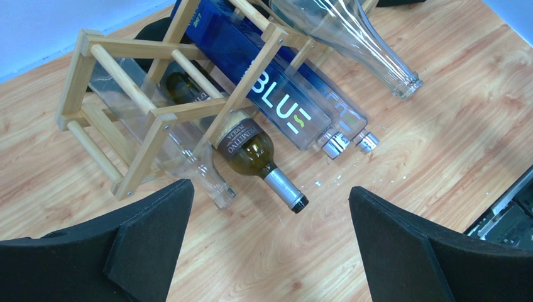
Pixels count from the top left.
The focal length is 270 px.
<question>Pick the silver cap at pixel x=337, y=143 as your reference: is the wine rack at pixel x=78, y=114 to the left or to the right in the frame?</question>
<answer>Left.</answer>
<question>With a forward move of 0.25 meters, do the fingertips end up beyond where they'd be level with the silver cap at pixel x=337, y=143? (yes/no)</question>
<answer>Yes.</answer>
